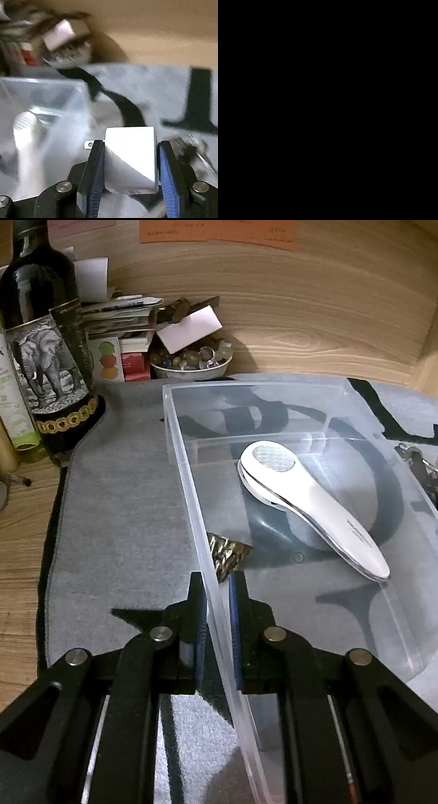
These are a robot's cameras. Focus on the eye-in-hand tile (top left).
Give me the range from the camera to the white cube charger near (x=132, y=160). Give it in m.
0.109 m.
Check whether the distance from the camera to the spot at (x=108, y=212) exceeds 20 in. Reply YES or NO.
NO.
